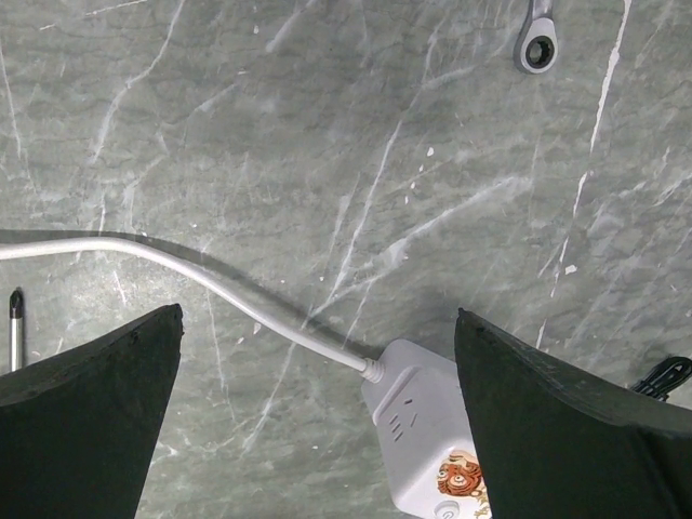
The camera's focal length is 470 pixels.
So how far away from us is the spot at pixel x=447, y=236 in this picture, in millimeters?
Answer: 283 millimeters
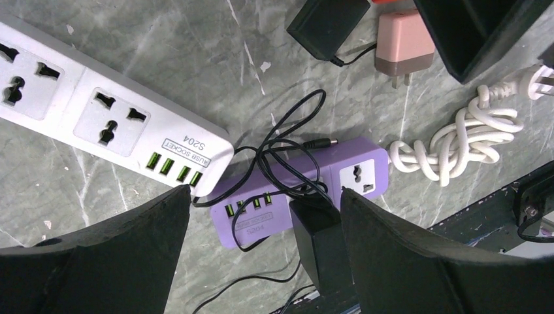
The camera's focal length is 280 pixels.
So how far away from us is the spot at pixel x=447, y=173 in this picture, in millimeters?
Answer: 257 millimeters
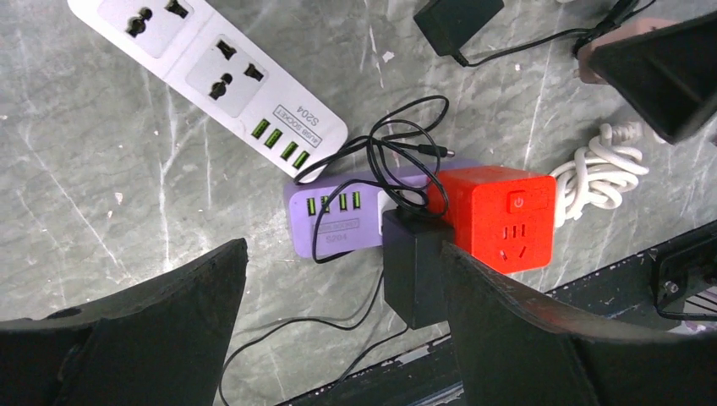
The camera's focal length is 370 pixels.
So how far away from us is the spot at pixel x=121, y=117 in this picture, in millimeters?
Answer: 225 millimeters
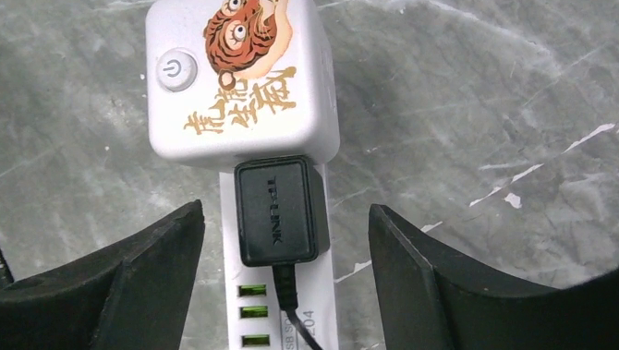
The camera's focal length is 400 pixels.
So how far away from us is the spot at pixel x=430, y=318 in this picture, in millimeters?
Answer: 81 millimeters
